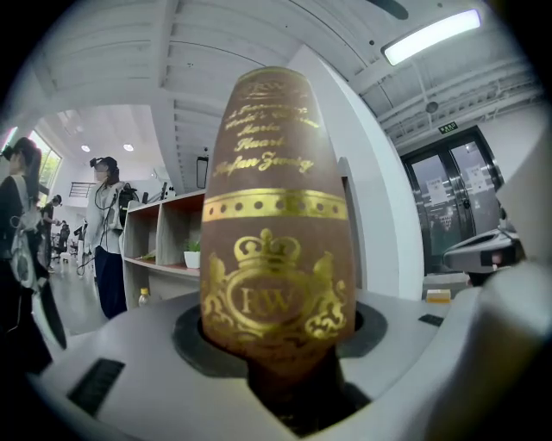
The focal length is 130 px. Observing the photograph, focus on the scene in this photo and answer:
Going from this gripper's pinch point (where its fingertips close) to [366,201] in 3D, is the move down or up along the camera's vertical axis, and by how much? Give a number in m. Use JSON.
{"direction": "up", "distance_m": 0.108}

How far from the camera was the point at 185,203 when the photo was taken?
1.215ft

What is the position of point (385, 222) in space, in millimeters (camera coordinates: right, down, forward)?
(296, 10, 298)

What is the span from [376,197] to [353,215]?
150 millimetres

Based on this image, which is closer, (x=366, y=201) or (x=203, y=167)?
(x=366, y=201)

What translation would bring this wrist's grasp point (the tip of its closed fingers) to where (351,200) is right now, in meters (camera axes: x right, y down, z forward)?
(0.152, -0.094, 0.151)

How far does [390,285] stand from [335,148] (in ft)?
1.638

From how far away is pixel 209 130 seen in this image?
1.654 meters

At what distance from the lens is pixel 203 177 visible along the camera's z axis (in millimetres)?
2339

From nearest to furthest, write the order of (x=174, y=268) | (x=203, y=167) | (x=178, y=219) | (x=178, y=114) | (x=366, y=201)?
(x=174, y=268)
(x=366, y=201)
(x=178, y=219)
(x=178, y=114)
(x=203, y=167)

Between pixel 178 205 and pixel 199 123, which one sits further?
pixel 199 123

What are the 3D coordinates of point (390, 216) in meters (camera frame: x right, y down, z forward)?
(0.303, -0.006, 0.288)

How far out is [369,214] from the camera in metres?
0.339

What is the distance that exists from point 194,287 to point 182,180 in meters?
3.555

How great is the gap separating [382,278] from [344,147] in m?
0.453

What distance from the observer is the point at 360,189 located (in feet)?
1.209

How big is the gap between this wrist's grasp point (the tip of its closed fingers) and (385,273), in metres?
0.346

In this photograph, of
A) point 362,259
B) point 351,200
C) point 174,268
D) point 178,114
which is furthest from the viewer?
point 178,114

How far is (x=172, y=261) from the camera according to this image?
0.356 metres

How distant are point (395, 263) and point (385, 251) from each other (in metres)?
0.043

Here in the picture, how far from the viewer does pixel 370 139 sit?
1.121ft

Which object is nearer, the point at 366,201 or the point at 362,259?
the point at 362,259

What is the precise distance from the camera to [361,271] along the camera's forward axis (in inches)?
8.78

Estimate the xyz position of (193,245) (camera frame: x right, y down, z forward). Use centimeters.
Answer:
(-23.9, 7.7, 32.6)

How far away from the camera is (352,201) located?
0.259m

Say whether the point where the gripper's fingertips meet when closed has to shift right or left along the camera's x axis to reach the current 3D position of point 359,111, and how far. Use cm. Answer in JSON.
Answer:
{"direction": "right", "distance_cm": 35.7}

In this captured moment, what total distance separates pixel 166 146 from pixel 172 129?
0.338 metres
